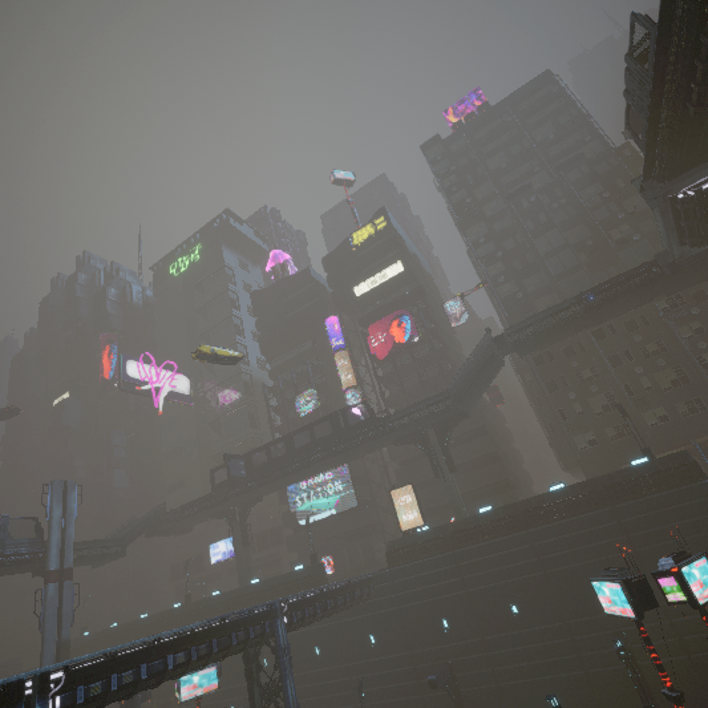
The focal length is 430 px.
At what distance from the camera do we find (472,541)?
111 feet

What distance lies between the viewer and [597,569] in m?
29.0

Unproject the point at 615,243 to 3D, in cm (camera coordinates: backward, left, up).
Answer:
(-4355, -2631, 1105)

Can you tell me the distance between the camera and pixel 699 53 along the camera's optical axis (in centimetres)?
2012

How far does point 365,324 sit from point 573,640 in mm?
39358

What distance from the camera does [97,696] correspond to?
16302mm

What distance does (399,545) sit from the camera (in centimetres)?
3656

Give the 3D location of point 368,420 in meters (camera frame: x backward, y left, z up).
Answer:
(-41.58, -1.37, -6.56)

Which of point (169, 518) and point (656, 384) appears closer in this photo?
point (656, 384)

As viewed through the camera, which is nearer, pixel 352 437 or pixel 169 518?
pixel 352 437

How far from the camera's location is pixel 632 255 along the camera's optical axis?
42927 mm

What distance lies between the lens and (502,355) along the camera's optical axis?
4121cm

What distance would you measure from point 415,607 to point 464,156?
53907 millimetres

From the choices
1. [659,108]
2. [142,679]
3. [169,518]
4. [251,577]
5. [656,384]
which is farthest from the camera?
[169,518]

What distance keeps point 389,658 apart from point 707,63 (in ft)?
138

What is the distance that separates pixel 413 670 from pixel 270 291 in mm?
52934

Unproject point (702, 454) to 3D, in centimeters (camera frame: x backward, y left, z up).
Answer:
(-3656, -2955, -864)

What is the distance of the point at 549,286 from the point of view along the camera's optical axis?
47459 millimetres

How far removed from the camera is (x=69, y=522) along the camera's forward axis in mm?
39435

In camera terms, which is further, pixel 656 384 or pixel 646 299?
pixel 656 384

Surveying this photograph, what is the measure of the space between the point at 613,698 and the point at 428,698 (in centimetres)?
1250

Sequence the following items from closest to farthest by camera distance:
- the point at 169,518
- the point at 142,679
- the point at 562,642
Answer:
the point at 142,679 → the point at 562,642 → the point at 169,518

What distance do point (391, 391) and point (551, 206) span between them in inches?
1129
